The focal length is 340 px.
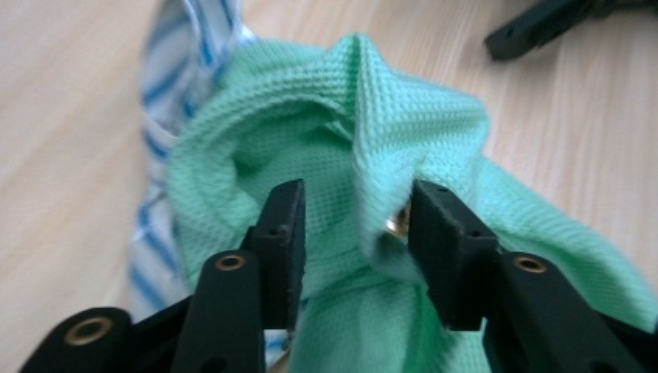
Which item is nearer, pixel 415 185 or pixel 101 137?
pixel 415 185

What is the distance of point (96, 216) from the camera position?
0.434 ft

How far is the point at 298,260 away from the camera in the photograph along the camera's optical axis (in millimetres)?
81

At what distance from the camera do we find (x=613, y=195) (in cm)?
15.8

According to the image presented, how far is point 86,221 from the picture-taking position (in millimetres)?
131

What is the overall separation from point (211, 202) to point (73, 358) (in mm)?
52

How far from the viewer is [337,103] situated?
0.317 feet

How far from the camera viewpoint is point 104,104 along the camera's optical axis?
15.2cm

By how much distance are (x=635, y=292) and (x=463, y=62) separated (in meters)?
0.131

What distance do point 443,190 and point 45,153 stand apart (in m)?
0.159

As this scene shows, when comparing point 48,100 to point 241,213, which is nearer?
point 241,213

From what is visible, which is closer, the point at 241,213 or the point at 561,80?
the point at 241,213

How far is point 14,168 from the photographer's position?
137 millimetres

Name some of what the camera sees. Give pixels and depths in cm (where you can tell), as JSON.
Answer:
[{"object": "cloth", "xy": [365, 156], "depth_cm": 9.0}, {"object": "blue-striped white fabric", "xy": [166, 94]}]

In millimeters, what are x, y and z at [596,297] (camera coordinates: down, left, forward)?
(34, -81, 101)

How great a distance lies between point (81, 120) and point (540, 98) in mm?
224

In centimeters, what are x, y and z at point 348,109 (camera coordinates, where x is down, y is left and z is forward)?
(-2.2, -0.6, 9.7)

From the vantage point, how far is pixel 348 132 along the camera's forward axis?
0.100 metres
